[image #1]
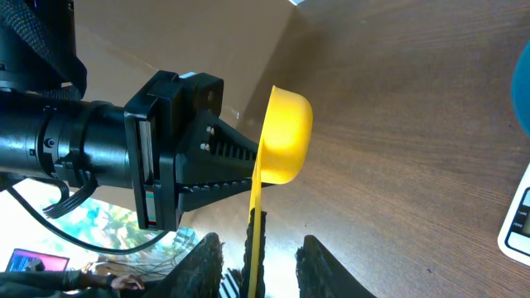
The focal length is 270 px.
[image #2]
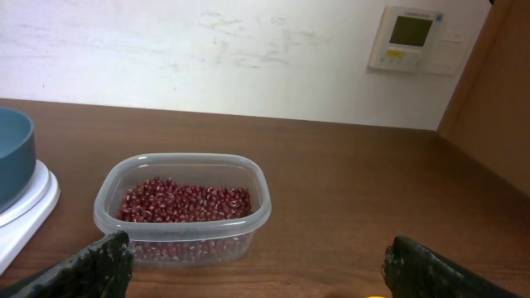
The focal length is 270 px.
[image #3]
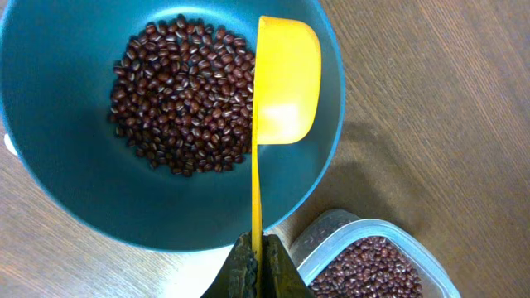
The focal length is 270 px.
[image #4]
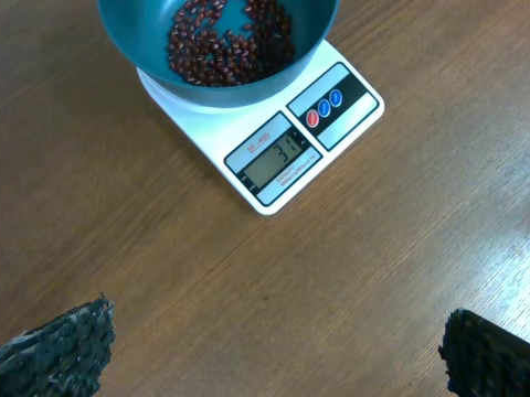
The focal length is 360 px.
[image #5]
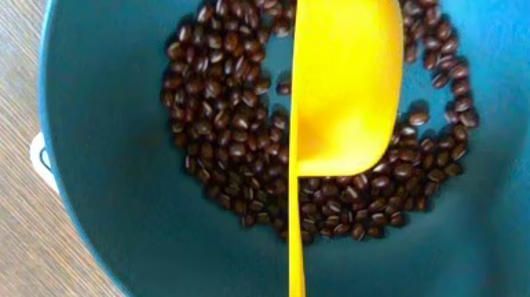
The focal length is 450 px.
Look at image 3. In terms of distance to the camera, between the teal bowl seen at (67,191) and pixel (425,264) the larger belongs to pixel (425,264).
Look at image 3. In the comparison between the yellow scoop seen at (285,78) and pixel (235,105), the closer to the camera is the yellow scoop seen at (285,78).
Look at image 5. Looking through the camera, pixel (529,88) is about 15 centimetres away.
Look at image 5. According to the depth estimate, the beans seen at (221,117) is 19 centimetres from the camera.
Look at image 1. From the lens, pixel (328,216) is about 42 centimetres away.
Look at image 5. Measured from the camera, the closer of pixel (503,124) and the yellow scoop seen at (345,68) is the yellow scoop seen at (345,68).
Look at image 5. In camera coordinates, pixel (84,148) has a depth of 15 centimetres.
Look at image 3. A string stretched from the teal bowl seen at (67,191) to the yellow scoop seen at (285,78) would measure 13 centimetres.
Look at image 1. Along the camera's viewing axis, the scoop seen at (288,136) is 15 centimetres out.
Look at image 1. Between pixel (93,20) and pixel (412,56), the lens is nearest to pixel (412,56).
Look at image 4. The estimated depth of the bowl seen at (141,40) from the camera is 28 centimetres.
